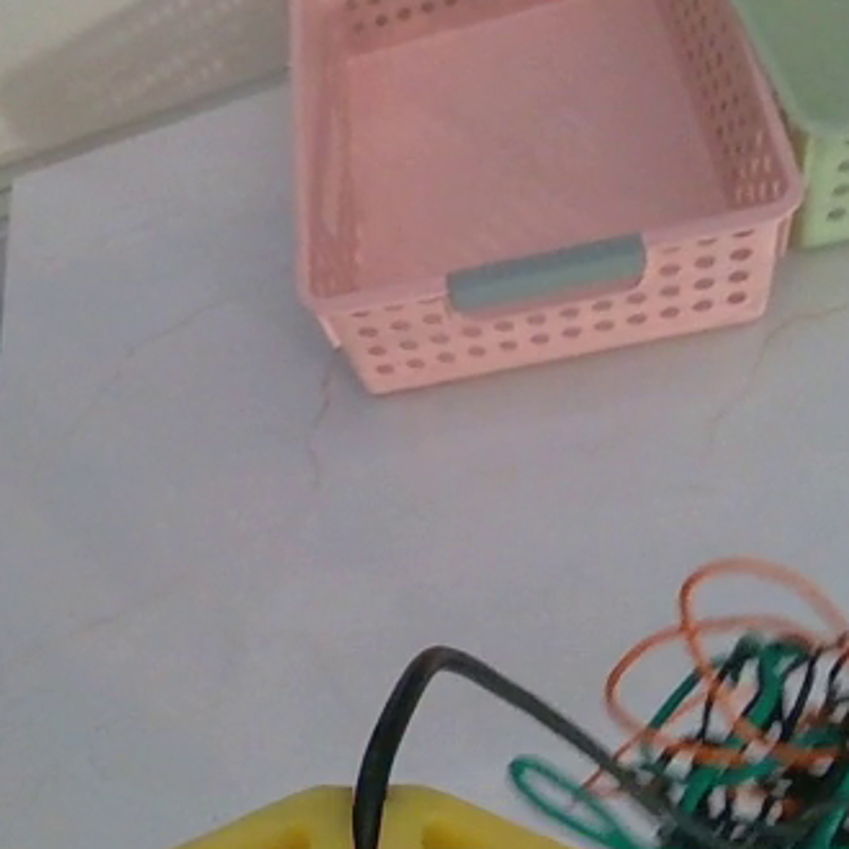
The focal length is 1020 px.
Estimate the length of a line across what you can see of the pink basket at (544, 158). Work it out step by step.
Real span ≈ 21.2 cm
Opposite edges: (296, 159), (757, 67)
Span in pixels = √((757 − 296)² + (159 − 67)²) = 470 px
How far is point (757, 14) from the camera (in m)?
0.56
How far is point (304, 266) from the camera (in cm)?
44.4
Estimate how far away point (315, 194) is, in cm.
48.4
